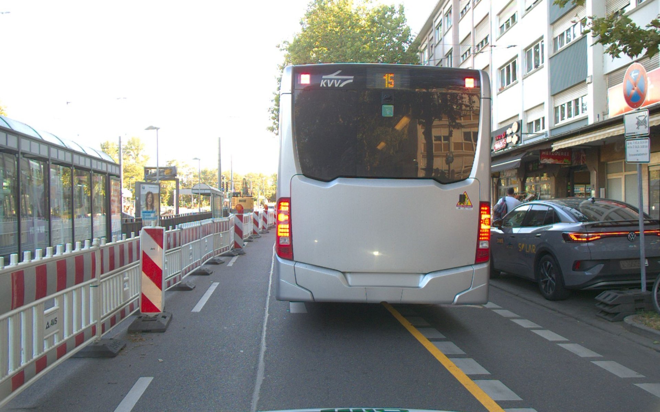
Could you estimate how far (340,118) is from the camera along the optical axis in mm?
6262

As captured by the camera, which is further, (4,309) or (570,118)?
(570,118)

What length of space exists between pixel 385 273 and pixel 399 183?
0.98 metres

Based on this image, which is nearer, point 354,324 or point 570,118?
point 354,324

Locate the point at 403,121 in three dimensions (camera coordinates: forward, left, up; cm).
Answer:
(627, -77, 88)

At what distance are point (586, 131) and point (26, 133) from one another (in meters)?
14.6

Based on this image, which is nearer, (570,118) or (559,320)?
(559,320)

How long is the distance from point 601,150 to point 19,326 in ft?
64.4

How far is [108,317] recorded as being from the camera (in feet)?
19.5

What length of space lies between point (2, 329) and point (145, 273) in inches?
127

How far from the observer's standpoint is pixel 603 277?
27.2 feet

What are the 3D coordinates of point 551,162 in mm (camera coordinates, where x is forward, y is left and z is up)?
(20535, -7987, 1429)

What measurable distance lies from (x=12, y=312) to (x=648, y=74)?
7618 millimetres

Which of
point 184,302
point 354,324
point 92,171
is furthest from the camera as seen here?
point 92,171

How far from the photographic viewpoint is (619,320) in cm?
744

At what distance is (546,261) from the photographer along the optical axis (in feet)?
30.4

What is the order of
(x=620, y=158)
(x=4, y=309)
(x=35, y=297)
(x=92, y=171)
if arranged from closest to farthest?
(x=4, y=309) → (x=35, y=297) → (x=92, y=171) → (x=620, y=158)

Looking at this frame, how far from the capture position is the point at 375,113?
627 cm

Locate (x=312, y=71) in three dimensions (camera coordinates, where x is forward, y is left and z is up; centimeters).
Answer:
(629, 25, 142)

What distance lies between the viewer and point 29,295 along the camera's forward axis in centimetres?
406

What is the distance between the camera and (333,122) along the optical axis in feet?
20.5

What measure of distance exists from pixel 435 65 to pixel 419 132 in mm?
800

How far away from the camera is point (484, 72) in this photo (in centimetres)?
635
